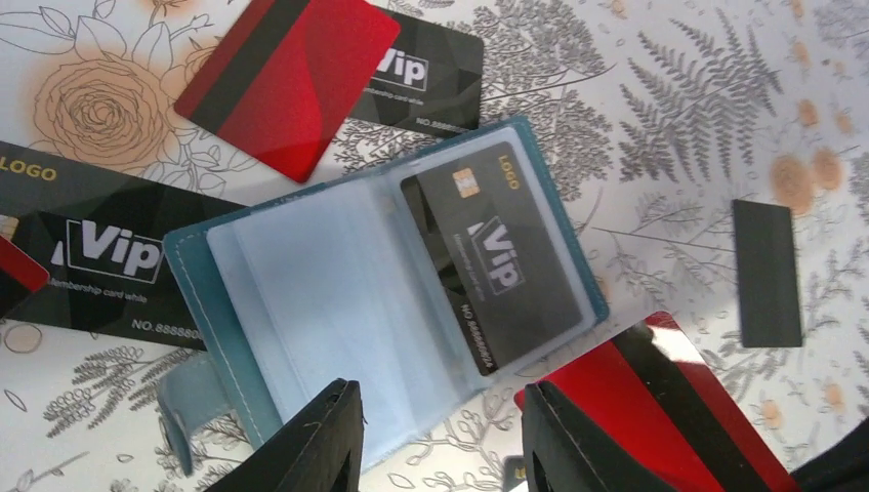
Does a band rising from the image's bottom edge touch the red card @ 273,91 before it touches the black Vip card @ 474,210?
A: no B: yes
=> A
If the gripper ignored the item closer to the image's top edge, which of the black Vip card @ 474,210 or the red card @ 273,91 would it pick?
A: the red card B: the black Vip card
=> B
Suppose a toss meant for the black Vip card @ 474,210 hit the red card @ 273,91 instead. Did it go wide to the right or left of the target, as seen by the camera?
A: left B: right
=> A
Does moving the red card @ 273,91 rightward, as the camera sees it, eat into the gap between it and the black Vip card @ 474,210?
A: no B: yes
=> B
